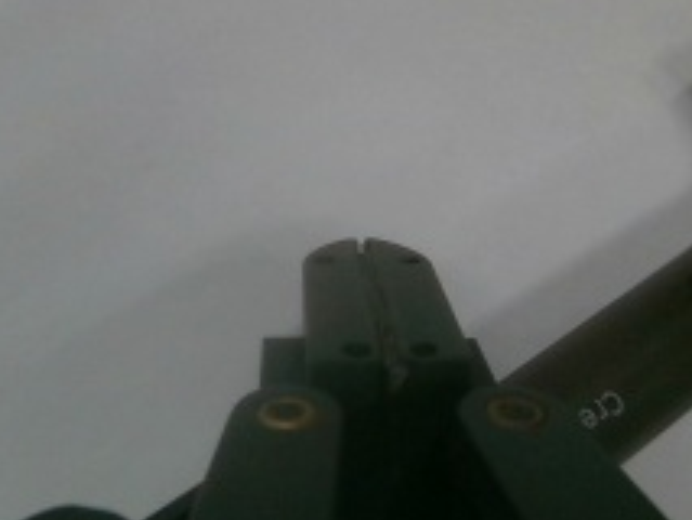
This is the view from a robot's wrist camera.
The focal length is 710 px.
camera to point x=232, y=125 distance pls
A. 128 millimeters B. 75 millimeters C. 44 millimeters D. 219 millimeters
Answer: A
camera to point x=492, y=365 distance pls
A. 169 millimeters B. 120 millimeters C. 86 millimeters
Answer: B
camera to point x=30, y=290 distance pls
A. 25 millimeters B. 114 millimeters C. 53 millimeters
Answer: B
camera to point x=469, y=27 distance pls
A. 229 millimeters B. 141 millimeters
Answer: B
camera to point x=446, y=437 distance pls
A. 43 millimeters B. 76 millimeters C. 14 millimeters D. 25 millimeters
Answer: B
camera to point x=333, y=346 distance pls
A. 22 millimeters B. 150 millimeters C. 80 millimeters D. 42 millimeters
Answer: C
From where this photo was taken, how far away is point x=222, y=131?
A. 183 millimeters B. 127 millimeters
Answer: B
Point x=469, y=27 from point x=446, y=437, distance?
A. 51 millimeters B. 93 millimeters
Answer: B
